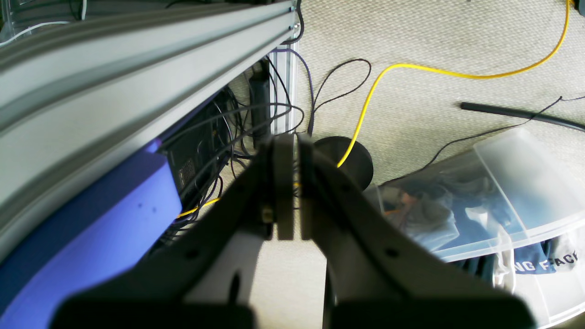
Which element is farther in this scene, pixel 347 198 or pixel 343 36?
pixel 343 36

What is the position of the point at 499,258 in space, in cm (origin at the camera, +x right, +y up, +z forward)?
(47.4, -21.6, 56.9)

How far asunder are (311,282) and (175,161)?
0.786 metres

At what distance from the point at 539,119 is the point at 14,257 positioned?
0.843 m

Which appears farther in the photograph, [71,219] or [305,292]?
[305,292]

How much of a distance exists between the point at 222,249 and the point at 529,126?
0.795 m

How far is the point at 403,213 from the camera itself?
2.060 ft

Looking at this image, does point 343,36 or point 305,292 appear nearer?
point 343,36

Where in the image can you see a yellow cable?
(366,104)

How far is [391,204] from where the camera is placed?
0.675m

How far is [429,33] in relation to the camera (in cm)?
53.0

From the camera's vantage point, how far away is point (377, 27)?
0.542m

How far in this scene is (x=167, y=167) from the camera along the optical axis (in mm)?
149

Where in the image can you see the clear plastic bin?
(502, 201)

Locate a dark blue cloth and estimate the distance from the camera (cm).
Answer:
[544, 265], 56.3 cm

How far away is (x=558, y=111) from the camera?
0.562m

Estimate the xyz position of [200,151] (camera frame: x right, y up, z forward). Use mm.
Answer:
(-222, 32, 600)

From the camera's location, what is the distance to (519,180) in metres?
0.508

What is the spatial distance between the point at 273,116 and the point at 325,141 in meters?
0.161

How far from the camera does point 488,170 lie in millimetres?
572
